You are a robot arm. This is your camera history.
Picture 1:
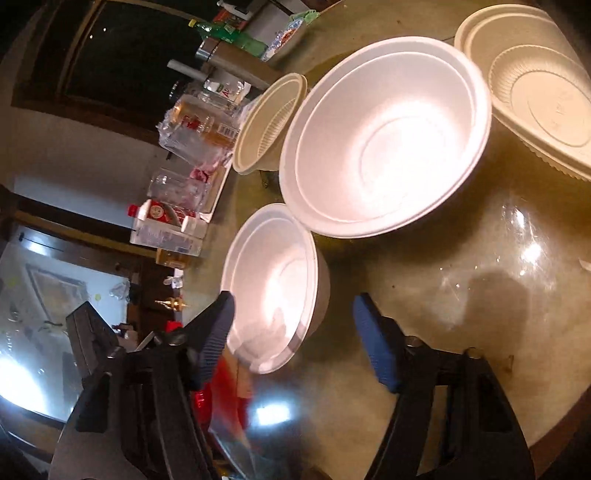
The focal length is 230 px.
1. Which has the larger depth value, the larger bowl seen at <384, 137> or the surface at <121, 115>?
Of the larger bowl seen at <384, 137> and the surface at <121, 115>, the one with the larger depth is the surface at <121, 115>.
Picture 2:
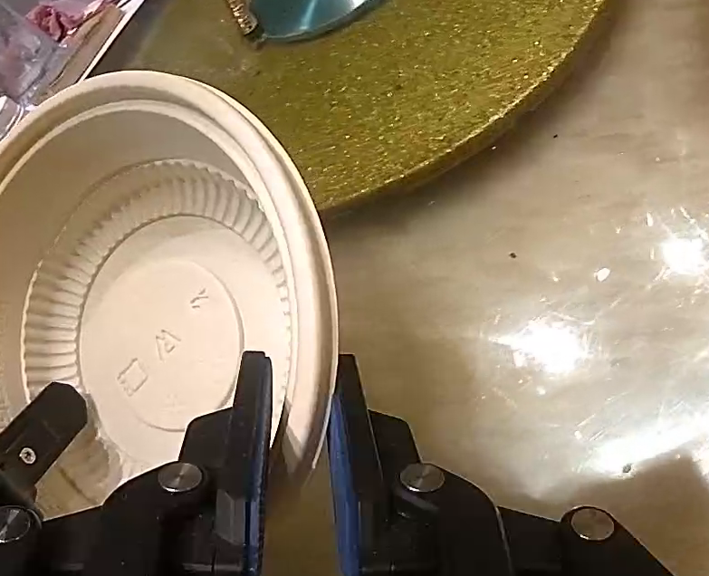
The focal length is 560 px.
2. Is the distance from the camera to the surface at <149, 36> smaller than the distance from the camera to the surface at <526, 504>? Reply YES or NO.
NO
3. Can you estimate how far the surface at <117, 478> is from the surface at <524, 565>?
The direct distance between the surface at <524, 565> and the surface at <117, 478> works out to 13.3 centimetres.
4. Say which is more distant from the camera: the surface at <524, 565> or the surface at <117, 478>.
Measured from the camera, the farther of the surface at <524, 565> and the surface at <117, 478> is the surface at <117, 478>.
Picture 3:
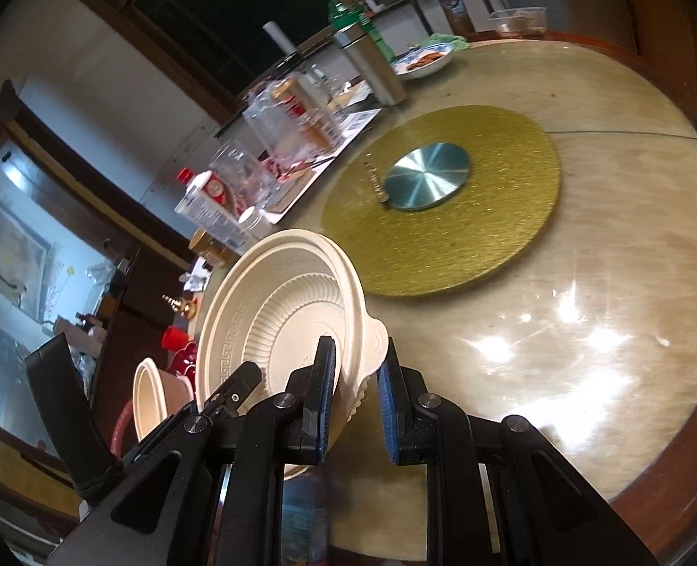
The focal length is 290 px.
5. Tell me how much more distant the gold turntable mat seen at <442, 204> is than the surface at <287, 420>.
The gold turntable mat seen at <442, 204> is more remote from the camera than the surface at <287, 420> by 21.8 centimetres.
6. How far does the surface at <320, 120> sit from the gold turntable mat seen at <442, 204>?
From the gold turntable mat seen at <442, 204> to the surface at <320, 120> it is 30.9 centimetres.
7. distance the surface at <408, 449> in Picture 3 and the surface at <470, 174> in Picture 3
The surface at <408, 449> in Picture 3 and the surface at <470, 174> in Picture 3 sit about 30.3 centimetres from each other.
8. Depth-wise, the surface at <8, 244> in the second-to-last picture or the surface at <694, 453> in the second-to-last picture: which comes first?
The surface at <8, 244> in the second-to-last picture and the surface at <694, 453> in the second-to-last picture differ in depth, and the closer of them is the surface at <694, 453> in the second-to-last picture.
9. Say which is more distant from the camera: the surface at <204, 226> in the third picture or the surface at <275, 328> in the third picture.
Between the surface at <275, 328> in the third picture and the surface at <204, 226> in the third picture, the one that lies farther from the camera is the surface at <204, 226> in the third picture.
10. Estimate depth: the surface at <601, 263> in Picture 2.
The depth at the surface at <601, 263> in Picture 2 is 17.6 centimetres.
